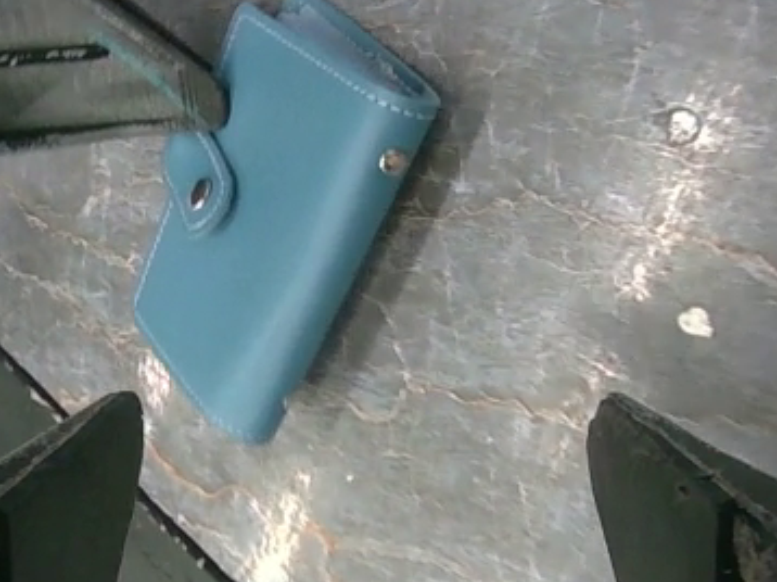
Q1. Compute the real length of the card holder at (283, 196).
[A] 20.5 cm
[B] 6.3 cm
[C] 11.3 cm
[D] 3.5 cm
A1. C

